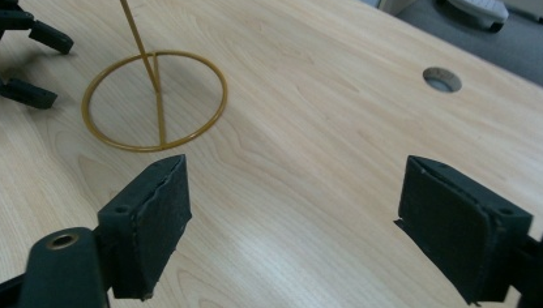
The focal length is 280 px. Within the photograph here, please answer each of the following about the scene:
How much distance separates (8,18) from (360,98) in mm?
395

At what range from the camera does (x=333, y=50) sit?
0.39 metres

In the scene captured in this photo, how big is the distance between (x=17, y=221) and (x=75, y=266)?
0.840 ft

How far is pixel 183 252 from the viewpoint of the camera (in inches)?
9.00

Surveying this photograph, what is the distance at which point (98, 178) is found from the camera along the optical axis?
26.1cm

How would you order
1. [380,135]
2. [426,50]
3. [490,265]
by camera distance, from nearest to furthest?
[490,265], [380,135], [426,50]

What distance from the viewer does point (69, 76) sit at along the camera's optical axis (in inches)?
13.19

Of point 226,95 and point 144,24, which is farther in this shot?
point 144,24

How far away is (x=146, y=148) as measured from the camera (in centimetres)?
27.9

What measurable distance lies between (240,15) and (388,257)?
14.97 inches

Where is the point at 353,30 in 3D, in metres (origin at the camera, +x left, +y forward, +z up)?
(-0.121, 0.419, 0.183)

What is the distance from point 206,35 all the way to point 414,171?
0.37m

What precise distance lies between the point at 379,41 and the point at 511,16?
6.049ft

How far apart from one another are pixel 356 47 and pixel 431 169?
0.36m

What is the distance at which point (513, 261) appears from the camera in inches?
2.52

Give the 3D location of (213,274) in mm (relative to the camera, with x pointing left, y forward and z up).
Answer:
(45, 220, -94)

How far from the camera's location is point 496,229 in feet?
0.21

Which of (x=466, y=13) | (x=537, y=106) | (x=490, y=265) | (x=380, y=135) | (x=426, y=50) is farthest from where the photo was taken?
(x=466, y=13)

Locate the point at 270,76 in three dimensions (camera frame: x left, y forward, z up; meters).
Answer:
(0.001, 0.353, 0.097)

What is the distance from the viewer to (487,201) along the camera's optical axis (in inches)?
2.66

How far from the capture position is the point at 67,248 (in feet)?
0.19

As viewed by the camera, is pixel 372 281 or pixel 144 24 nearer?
pixel 372 281
